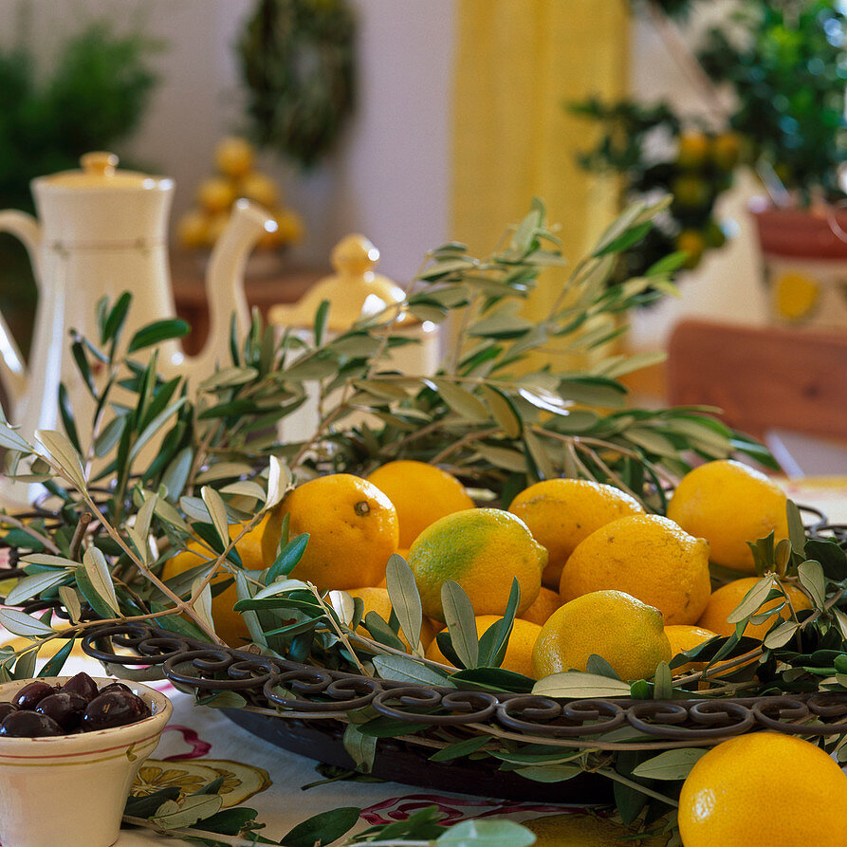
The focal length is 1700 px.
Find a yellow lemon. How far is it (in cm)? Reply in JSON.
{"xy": [643, 565], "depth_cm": 82.5}
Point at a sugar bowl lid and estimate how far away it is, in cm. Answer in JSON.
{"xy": [345, 290], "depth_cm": 120.4}
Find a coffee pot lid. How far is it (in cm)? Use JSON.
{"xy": [103, 175], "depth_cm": 127.0}
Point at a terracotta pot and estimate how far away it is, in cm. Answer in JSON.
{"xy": [825, 268], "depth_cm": 196.0}
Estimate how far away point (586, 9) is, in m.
2.548
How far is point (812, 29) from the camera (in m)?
2.064
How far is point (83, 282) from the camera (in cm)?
122.7
